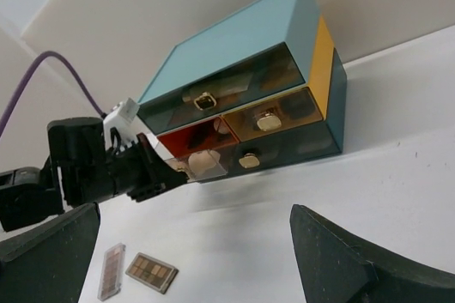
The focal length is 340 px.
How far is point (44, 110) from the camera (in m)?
1.01
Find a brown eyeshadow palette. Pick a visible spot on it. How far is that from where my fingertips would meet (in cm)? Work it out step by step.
Where the fingertips would meet: at (192, 212), depth ≈ 14.9 cm
Brown eyeshadow palette: at (155, 274), depth ≈ 64.3 cm
Forward = object depth - fingertip depth = 64.3 - 14.9 = 49.4 cm
Right of the fingertips ≈ -9.0 cm
Down from the fingertips ≈ 18.2 cm
Straight-line distance = √(forward² + right² + down²) = √(49.4² + (-9.0)² + 18.2²) = 53.4 cm
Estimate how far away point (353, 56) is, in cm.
75.9
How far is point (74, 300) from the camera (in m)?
0.12
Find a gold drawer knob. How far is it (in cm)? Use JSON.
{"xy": [248, 160], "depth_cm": 64.4}
